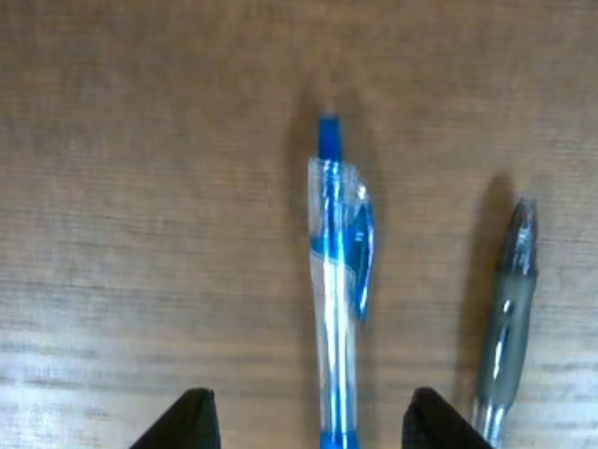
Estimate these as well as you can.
How far is point (374, 327) from me, looking through this camera? Round it. Tell me briefly.
About 15 cm from the camera.

What's the depth to point (531, 131)? Round it. Tell me briefly.
13 cm, roughly.

Can you tell how far point (193, 71) is from the camera? Round it. Tell me briefly.
Roughly 13 cm from the viewpoint.

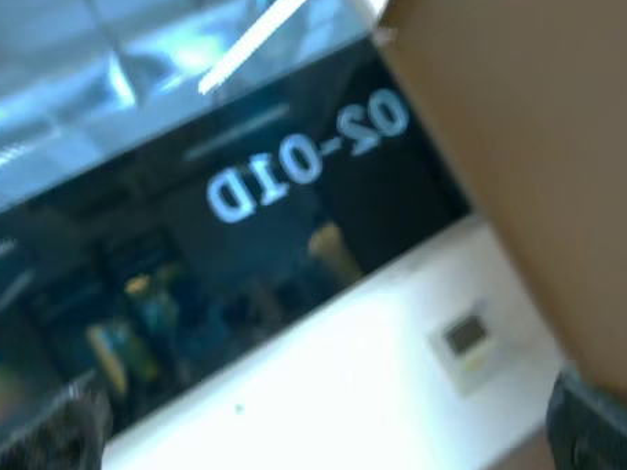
How far is point (604, 316) from me, looking through this camera? Round it. Tell me briefly.
About 72 cm from the camera.

What's the depth to point (274, 276)? Round it. Tell me briefly.
85 cm, roughly.

Can you tell how far point (121, 134) is from the camera? Round it. Tell me briefly.
Roughly 85 cm from the viewpoint.

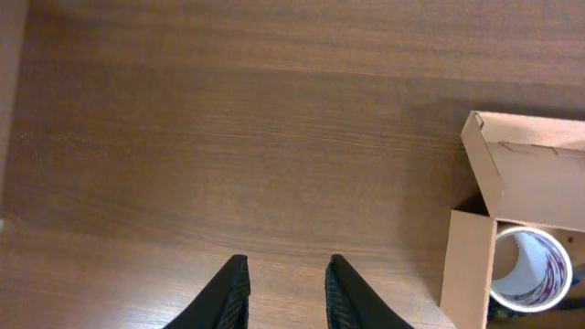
How far is point (318, 203) from me, looking through this camera? Round it. Tell me briefly.
About 42 cm from the camera.

What's the depth to point (482, 52)? Round it. Tell me briefly.
41 cm, roughly.

Can you tell how far point (232, 153) is from the camera? Round it. Tell me briefly.
Roughly 44 cm from the viewpoint.

